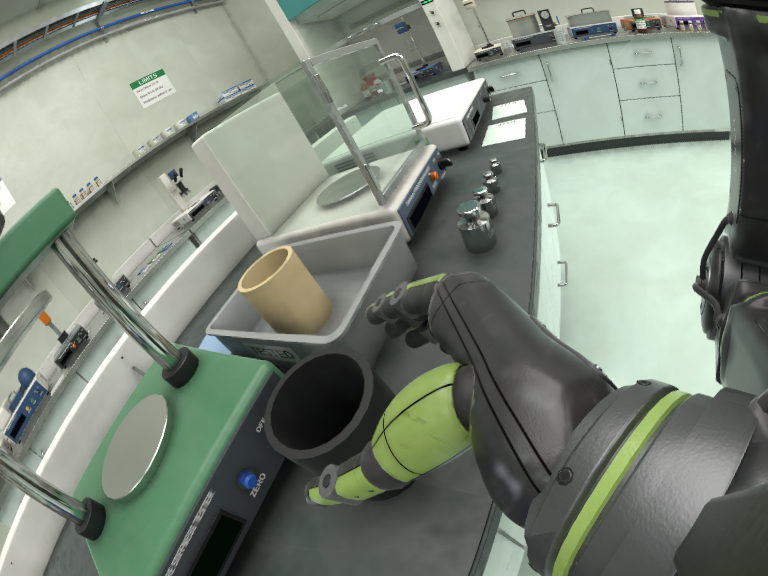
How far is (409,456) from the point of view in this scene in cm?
9.8

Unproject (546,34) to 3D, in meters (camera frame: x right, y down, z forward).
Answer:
(1.112, -1.735, 1.643)

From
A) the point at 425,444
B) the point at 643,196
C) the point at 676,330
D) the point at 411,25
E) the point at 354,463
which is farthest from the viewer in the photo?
the point at 411,25

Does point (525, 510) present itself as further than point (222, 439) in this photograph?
No

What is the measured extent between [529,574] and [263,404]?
3.097 feet

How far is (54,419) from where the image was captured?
1038mm

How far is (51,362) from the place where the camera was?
4.720 feet

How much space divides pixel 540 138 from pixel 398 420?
8.465 ft

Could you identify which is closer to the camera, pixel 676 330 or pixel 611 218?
pixel 676 330

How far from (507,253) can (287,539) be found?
38.6 cm

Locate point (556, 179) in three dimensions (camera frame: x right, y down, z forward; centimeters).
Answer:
(117.3, -73.8, 199.2)

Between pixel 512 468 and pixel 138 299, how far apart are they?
6.814 feet

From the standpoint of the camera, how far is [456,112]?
679 mm

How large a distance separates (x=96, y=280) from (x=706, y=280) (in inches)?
22.18

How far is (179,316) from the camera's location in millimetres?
661

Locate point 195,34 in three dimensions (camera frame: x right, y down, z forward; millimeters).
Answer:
(-1973, -2654, 2405)

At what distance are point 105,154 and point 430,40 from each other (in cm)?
290.7

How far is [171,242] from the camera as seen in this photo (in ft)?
6.21

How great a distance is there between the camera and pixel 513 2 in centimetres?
192.9

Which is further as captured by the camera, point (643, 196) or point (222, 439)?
point (643, 196)

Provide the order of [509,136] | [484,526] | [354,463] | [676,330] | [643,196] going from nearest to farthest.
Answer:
1. [354,463]
2. [484,526]
3. [509,136]
4. [676,330]
5. [643,196]

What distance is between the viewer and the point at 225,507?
218mm

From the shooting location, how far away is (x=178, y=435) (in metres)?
0.26
